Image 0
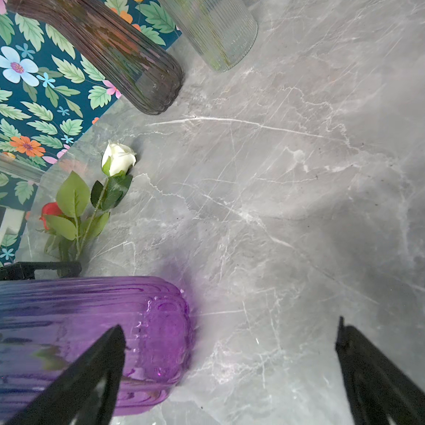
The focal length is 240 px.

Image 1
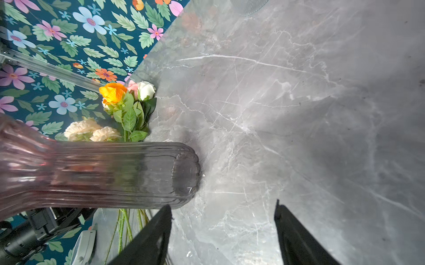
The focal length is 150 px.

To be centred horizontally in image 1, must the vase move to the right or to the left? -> right
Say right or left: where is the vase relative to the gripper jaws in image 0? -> left
